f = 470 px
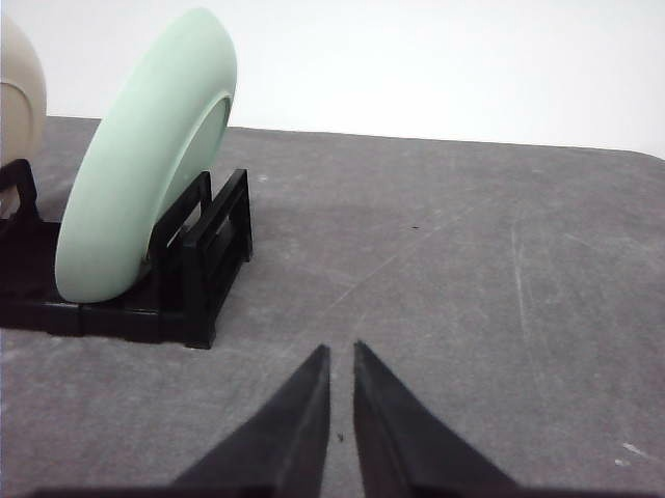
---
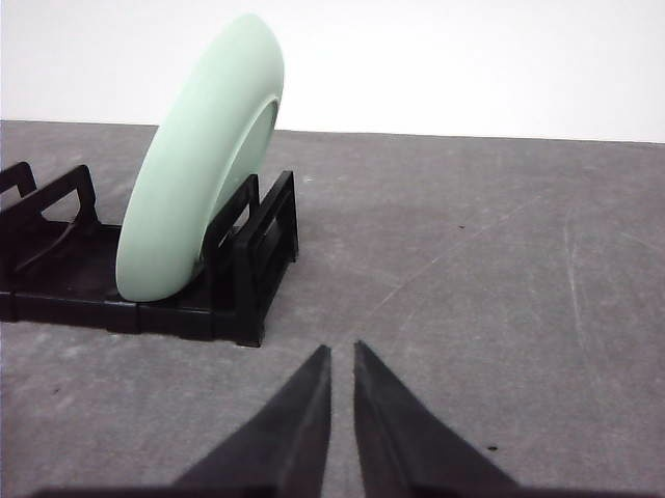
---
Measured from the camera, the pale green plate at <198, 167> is 23.3 cm away.
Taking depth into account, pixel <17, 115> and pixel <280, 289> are 66.0 cm apart.
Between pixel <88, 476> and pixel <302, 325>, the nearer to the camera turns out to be pixel <88, 476>.
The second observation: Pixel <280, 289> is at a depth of 36.5 cm.
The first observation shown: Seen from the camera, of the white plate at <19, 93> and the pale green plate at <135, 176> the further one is the white plate.
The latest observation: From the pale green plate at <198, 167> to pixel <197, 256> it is 6.8 cm.
